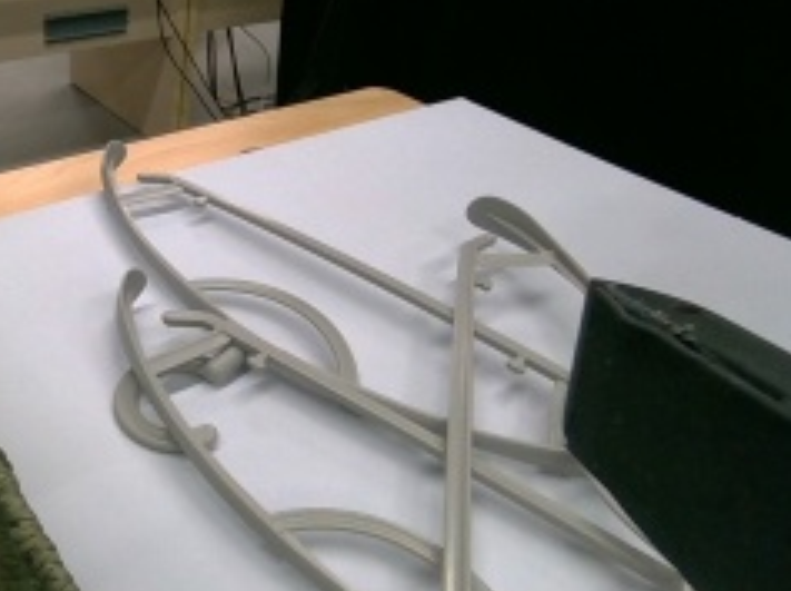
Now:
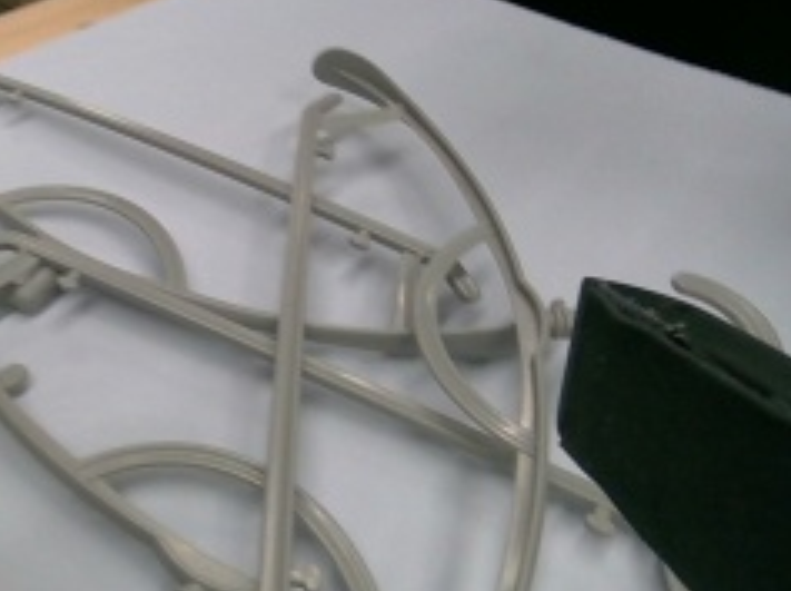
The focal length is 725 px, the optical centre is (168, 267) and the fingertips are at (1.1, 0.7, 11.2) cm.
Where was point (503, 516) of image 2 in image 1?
out of view
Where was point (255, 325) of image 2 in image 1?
[424, 424]
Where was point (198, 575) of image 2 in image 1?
out of view
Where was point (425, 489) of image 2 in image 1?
out of view
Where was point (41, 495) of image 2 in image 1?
[232, 542]
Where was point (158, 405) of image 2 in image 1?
[336, 480]
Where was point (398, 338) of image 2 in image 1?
[558, 455]
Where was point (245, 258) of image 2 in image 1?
[405, 367]
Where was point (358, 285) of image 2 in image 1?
[511, 405]
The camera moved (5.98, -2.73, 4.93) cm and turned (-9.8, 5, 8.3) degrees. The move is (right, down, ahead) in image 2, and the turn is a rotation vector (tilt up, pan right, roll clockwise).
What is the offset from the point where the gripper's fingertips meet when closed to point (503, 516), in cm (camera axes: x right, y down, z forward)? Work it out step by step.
Match in image 1: out of view, so can't triangulate
Depth: about 26.5 cm
Right of the camera: about 12.4 cm
Down from the camera: about 9.2 cm
From the fingertips = (right, down, depth) - fingertips = (12.4, 9.2, 26.5) - (1.1, 0.7, 11.2) = (11.3, 8.5, 15.3) cm
If I closed now, would that point be between the fingertips? no
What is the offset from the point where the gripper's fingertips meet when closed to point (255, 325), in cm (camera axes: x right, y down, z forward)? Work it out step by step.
Match in image 1: (424, 424)
Lens distortion: small
Corrected for the turn = (424, 424) rotated by (9.8, -5, -8.3) degrees = (361, 263)
Shift in x = 361 - 255 = 106 px
Pixels from centre = 361 - 168 = 193 px
Depth = (focal length * move right - pixels from centre * move ahead) / shift = (725 * 5.98 - 193 * 4.93) / 106 = (4335.5 - 951.49) / 106 = 3384.01 / 106 = 31.9 cm
Right of the camera = (x - centre x) * depth / focal length = (255 - 168) * 31.9 / 725 = 3.8 cm
Down from the camera = (y - centre y) * depth / focal length = (325 - 267) * 31.9 / 725 = 2.6 cm
From the fingertips = (right, down, depth) - fingertips = (3.8, 2.6, 31.9) - (1.1, 0.7, 11.2) = (2.7, 1.9, 20.7) cm
If I closed now, would that point be between the fingertips? no
